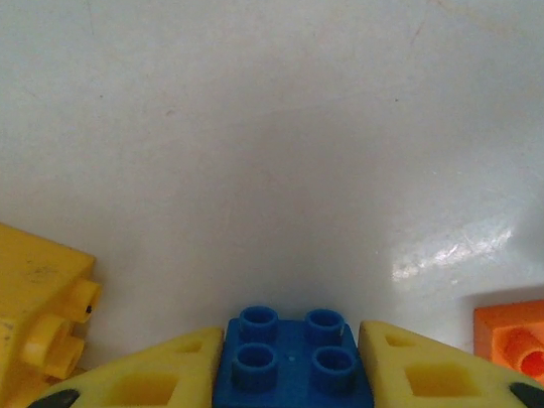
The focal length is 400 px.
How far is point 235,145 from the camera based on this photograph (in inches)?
3.67

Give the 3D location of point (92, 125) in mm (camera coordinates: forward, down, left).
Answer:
(92, -18, 42)

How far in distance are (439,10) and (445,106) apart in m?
0.021

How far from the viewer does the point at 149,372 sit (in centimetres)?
7.3

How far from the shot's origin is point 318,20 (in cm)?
8.7

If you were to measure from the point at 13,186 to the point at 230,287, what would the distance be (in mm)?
57

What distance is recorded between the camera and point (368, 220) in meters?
0.098

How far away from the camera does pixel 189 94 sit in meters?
0.091

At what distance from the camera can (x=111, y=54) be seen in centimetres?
8.9

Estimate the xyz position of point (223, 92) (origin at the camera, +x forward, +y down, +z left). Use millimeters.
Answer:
(90, -26, 11)

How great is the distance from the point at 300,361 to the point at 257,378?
13 millimetres

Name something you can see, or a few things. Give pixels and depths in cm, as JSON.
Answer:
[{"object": "small blue four-stud lego", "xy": [294, 385], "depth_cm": 7.8}, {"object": "yellow lego", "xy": [13, 300], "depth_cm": 7.4}]

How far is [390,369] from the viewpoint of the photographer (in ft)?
0.226

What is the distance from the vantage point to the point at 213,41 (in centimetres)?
8.8

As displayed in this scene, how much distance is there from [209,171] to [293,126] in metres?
0.023
